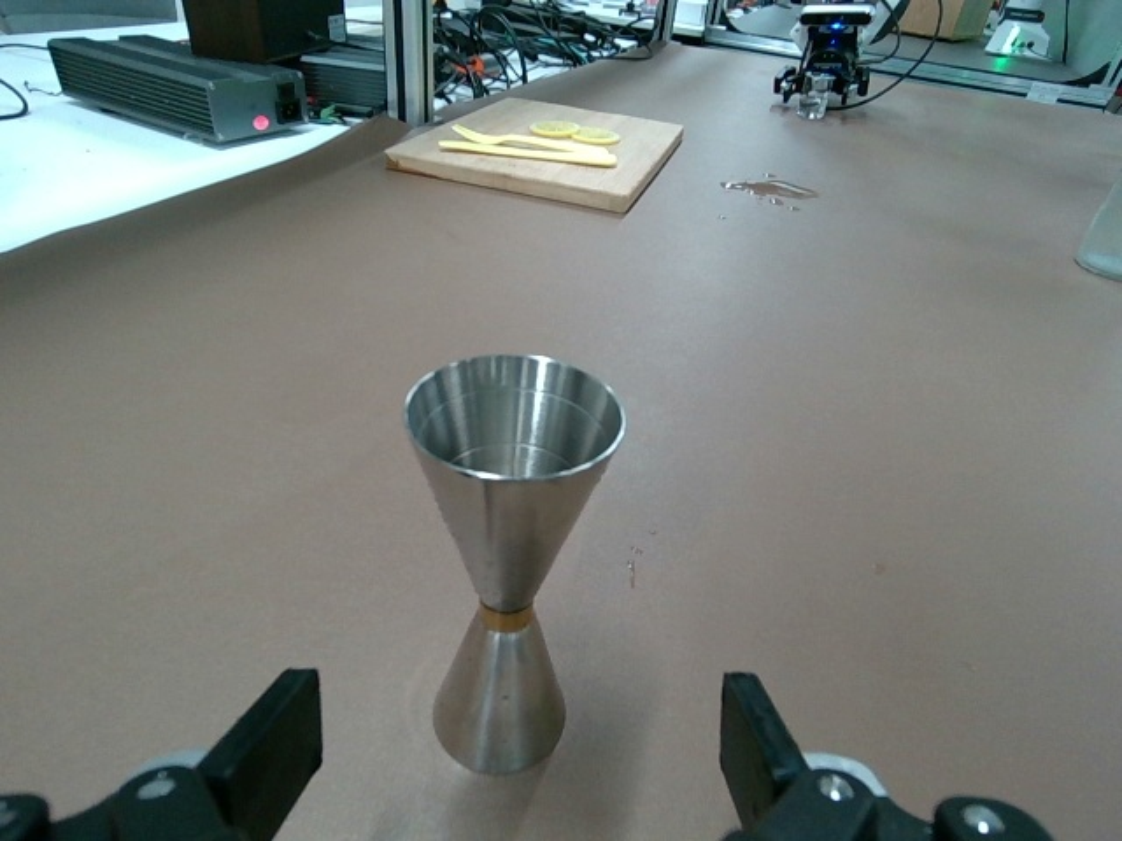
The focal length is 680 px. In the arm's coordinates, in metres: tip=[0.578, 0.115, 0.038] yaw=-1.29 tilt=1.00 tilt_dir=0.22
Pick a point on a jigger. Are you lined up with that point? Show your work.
Jigger: pixel (511, 554)
Spot straight below the gripper: (518, 786)
Error right in the image ≈ -0.004 m
Error up in the image ≈ 0.011 m
Image right, in the arm's axes = (cos(yaw), sin(yaw)) = (cos(-1.29), sin(-1.29)) = (0.277, -0.961)
Image up, in the arm's axes = (-sin(yaw), cos(yaw)) = (0.961, 0.277)
Move = error right × image right + error up × image up = -0.004 × (0.277, -0.961) + 0.011 × (0.961, 0.277) = (0.009, 0.007) m
Goal = tip + move = (0.578, 0.115) + (0.009, 0.007) = (0.587, 0.122) m
Length of the move = √(0.009² + 0.007²) = 0.011 m
Lined up (within 0.02 m)? 0.011 < 0.02, so yes
